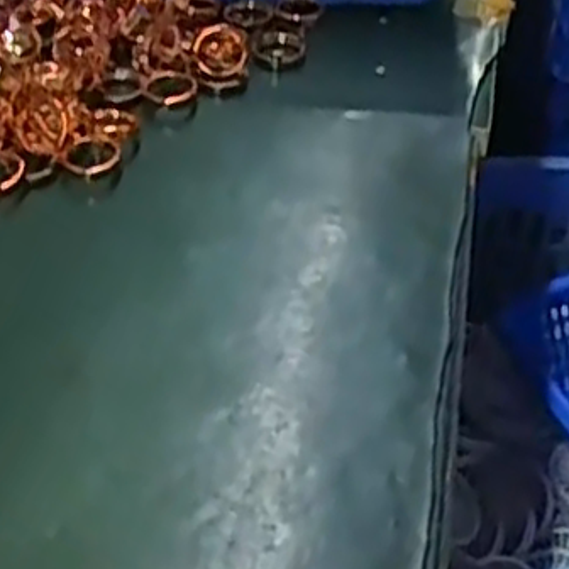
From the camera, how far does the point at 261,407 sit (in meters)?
0.40

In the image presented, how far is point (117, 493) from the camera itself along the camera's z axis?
374 mm

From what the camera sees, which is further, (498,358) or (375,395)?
(498,358)

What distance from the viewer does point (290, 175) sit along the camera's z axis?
1.643ft

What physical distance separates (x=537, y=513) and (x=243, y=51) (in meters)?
0.57

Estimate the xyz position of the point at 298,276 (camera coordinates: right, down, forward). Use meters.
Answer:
(0.006, -0.003, 0.454)

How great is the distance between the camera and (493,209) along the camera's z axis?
1.13 m

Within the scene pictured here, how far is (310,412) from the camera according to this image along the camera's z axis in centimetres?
40.5

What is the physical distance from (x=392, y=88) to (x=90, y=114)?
151mm

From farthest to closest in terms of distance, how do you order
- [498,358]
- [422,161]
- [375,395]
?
[498,358]
[422,161]
[375,395]

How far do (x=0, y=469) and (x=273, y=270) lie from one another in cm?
14.0

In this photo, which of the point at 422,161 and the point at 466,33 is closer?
the point at 422,161

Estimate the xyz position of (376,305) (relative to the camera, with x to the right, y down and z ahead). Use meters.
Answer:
(0.037, 0.008, 0.444)

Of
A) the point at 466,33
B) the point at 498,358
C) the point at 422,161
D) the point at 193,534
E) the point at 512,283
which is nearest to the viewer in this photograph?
the point at 193,534

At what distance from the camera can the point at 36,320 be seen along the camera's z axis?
1.416 feet

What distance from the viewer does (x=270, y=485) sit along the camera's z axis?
1.248 ft

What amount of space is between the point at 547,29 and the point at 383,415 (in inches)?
42.22

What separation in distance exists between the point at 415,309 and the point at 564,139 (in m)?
1.14

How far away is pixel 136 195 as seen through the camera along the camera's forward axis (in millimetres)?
491

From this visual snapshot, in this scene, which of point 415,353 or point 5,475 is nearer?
point 5,475

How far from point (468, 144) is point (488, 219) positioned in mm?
633

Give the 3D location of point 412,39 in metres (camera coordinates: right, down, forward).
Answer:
(0.067, -0.128, 0.580)

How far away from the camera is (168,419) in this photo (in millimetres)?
400
